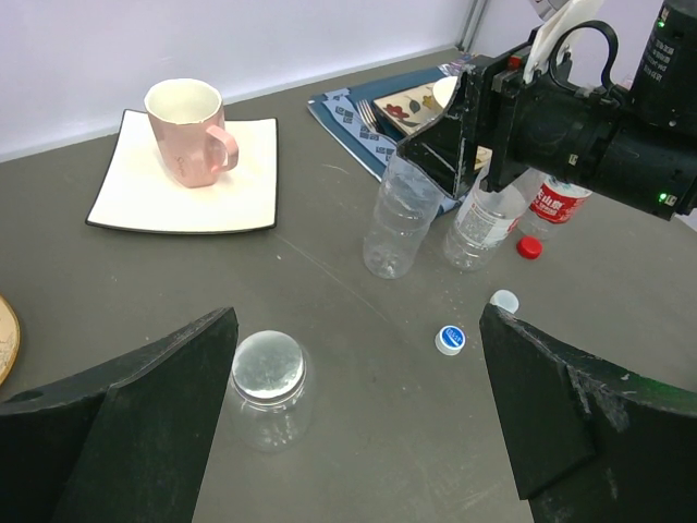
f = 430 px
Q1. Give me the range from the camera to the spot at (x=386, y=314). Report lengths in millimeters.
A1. ~492 mm

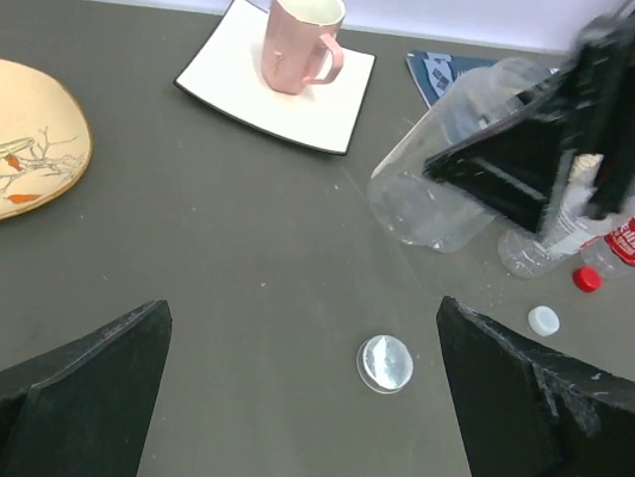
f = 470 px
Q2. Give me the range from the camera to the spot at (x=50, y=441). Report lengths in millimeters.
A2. ~79 mm

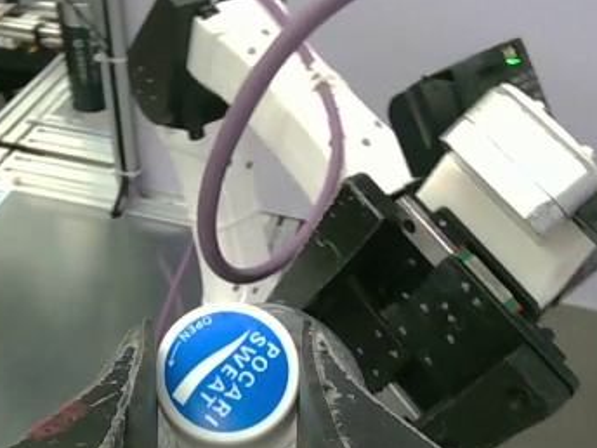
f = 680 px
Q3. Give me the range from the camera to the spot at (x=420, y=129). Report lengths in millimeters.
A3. ~324 mm

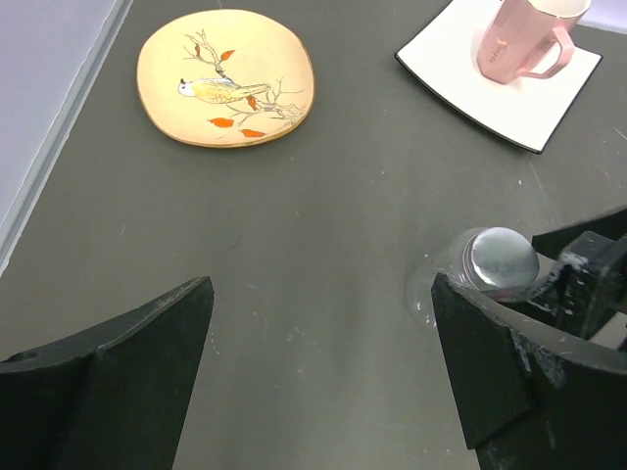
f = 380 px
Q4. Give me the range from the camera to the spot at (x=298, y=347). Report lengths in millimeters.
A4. ~359 mm

